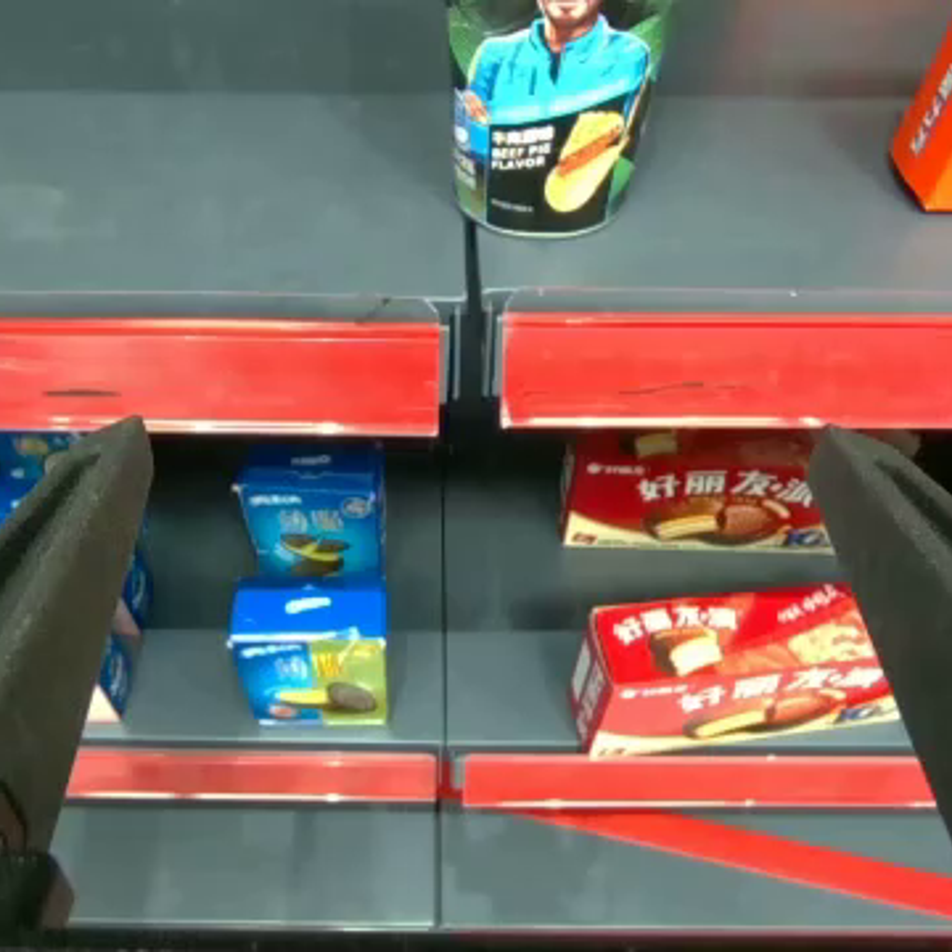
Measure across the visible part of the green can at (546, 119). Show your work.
Real size ≈ 6.3 cm
Opposite edges: (453, 119), (643, 119)
Size in pixels = 643 − 453 = 190 px
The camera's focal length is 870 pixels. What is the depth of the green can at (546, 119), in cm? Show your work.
Distance = focal length × real size ÷ size in pixels = 870 × 6.3 ÷ 190 = 28.8 cm
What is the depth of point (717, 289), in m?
0.291
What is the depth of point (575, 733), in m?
0.589
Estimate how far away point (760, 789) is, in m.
0.600
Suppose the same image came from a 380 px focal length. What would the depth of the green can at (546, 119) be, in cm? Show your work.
Distance = focal length × real size ÷ size in pixels = 380 × 6.3 ÷ 190 = 12.6 cm
